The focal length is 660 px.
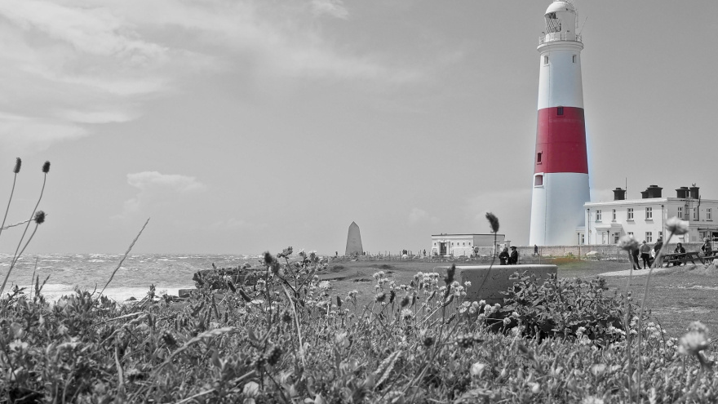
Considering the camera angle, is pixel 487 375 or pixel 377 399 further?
pixel 487 375

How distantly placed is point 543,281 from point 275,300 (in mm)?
4302

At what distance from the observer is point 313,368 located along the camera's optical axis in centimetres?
270

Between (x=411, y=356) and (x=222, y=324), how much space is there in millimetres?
1309

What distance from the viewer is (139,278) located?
87.7 feet

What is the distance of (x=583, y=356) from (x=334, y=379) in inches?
69.9

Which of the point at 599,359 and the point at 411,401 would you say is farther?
the point at 599,359

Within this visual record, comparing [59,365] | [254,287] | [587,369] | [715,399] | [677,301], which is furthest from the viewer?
[677,301]

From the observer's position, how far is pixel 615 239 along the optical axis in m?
49.9

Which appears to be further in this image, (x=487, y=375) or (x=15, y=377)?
(x=487, y=375)

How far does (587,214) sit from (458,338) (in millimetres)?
49704

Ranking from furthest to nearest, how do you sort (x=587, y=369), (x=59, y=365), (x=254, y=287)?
(x=254, y=287), (x=587, y=369), (x=59, y=365)

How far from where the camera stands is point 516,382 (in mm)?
2562

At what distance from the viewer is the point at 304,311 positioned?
4303 mm

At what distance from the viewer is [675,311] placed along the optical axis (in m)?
10.7

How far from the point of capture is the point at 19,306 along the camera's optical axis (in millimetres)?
3785

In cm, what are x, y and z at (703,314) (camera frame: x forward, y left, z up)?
(1029, -535, -175)

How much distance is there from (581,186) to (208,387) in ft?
138

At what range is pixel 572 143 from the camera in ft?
130

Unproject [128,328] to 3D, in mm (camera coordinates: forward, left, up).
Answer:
(3093, 1075, -590)

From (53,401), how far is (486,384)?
1466mm

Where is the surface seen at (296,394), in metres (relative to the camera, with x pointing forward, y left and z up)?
(2.21, 0.21, -0.64)

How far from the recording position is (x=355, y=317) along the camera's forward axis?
20.3 feet
